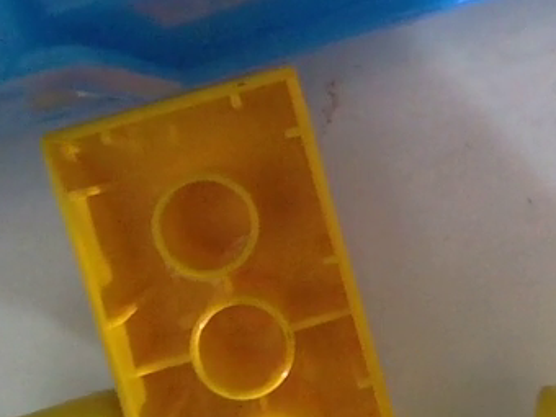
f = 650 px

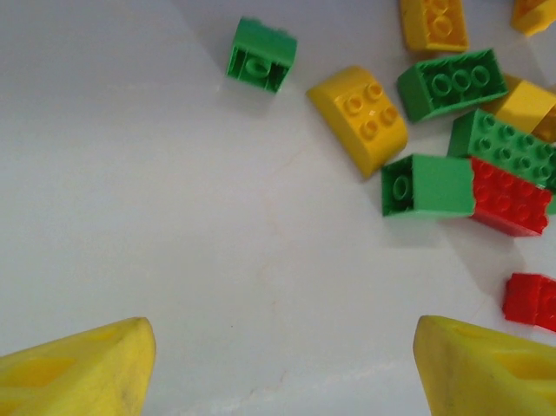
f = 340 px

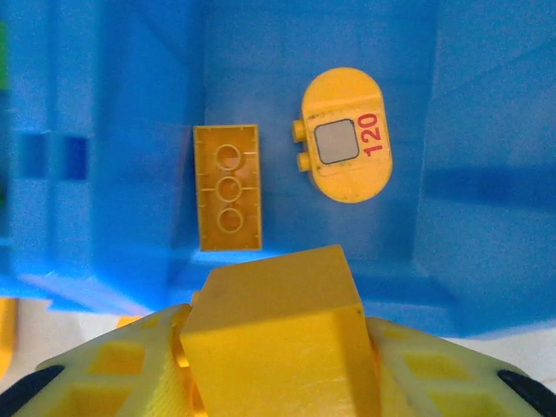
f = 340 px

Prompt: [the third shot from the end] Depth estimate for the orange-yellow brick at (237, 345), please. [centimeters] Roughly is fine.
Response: Approximately 8 cm.

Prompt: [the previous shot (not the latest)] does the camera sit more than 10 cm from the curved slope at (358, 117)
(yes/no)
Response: Yes.

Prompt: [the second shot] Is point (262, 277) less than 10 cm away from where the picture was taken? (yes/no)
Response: No.

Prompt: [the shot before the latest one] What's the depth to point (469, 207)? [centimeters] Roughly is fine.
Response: Approximately 19 cm.

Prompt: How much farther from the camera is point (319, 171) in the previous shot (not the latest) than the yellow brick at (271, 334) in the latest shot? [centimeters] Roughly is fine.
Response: 13 cm.

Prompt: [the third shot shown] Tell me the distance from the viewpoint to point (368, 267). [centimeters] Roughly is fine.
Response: Approximately 19 cm.

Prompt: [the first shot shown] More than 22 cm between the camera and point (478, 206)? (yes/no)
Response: No.

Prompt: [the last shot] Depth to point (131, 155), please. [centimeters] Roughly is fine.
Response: Approximately 11 cm.

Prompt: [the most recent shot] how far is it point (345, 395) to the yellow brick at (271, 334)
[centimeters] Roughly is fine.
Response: Approximately 2 cm.

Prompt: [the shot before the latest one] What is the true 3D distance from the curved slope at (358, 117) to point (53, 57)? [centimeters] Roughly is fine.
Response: Approximately 16 cm.

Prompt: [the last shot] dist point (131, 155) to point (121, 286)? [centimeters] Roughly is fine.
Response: Approximately 4 cm.

